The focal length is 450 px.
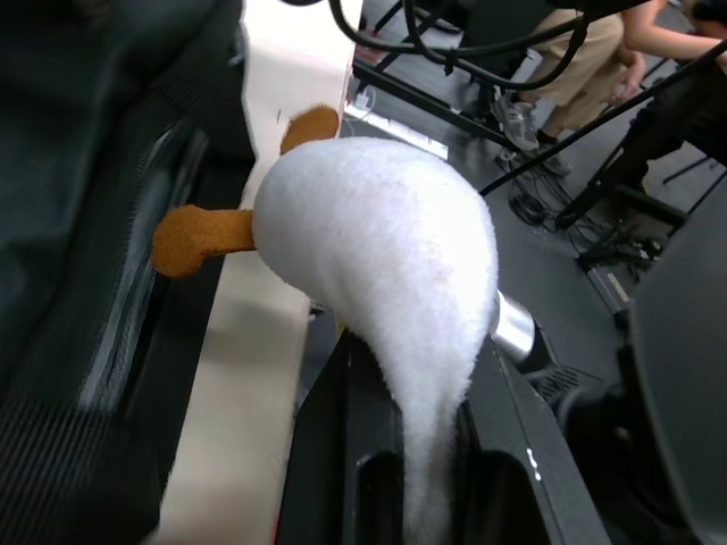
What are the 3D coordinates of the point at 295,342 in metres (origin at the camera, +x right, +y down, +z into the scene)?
(-0.026, 0.028, 0.175)

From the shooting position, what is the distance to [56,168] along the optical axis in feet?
0.349

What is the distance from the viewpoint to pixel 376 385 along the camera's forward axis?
62mm

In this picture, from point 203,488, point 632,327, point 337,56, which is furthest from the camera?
point 337,56

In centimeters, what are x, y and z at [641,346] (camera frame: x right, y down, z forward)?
(12.0, 3.2, 19.1)

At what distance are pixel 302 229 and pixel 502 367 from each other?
1.56 inches

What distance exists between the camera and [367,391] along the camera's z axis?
6.1 cm

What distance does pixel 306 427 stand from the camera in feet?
0.200

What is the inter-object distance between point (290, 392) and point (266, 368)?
1.2 cm

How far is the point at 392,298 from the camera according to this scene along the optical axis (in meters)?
0.063

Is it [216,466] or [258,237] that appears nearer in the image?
[258,237]

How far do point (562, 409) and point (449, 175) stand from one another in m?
0.226

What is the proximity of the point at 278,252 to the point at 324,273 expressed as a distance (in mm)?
18

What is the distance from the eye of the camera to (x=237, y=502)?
133mm

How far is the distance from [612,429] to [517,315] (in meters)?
0.187

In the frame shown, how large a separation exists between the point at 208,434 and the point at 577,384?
229 millimetres

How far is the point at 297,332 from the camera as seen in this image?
17.8cm

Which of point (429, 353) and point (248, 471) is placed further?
point (248, 471)

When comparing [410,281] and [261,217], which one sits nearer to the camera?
[410,281]

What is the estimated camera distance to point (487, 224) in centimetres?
7.1

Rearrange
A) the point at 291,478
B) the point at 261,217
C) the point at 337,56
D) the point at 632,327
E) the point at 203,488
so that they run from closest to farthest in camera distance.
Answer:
the point at 291,478 < the point at 261,217 < the point at 203,488 < the point at 632,327 < the point at 337,56

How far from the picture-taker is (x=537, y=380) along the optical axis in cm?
31.4

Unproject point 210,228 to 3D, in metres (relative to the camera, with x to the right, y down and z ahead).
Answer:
(-0.037, -0.010, 0.108)
